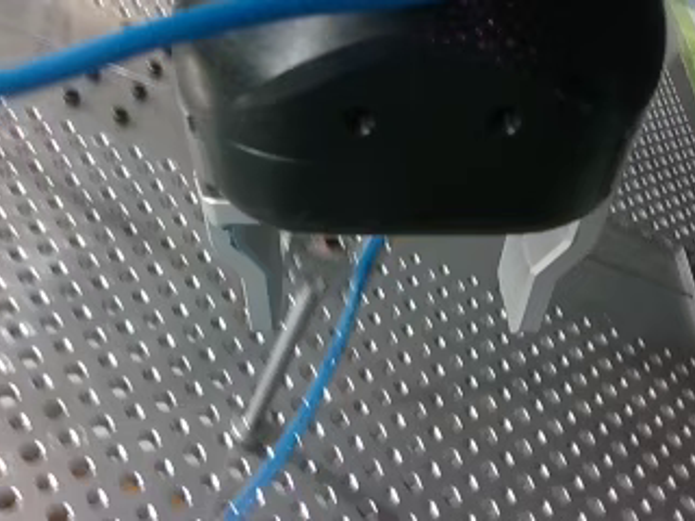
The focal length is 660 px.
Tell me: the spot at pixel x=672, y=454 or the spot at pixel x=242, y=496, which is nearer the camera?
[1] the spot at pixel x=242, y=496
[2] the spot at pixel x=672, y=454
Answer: [1]
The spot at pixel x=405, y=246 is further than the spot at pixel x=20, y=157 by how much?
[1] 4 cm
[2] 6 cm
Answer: [2]
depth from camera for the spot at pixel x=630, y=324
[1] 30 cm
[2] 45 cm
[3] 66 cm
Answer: [2]
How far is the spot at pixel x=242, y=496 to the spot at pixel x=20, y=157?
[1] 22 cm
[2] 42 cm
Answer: [1]
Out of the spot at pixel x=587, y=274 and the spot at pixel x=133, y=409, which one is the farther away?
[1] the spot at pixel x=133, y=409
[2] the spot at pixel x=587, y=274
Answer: [2]
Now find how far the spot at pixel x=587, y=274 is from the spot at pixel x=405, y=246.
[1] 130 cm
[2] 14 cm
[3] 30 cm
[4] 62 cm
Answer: [2]
